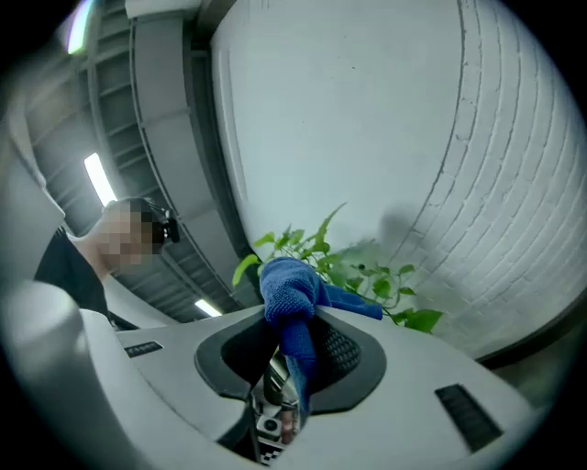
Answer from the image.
Find the depth of the cloth located at <291, 292>. Answer: Around 0.084m.
Using depth, how far is point <413, 205> from the cloth located at <291, 292>? Answer: Around 0.620m.
Depth-wise, which is further back, point <413, 205> or point <187, 164>? Answer: Point <187, 164>.
Tell me the distance between the camera and point <258, 294>. Answer: Around 3.757m.
In this picture, how far from the camera is point <304, 135>? Answer: Around 0.679m.
Which is the more distant of point <245, 189> and point <292, 218>? Answer: Point <245, 189>.
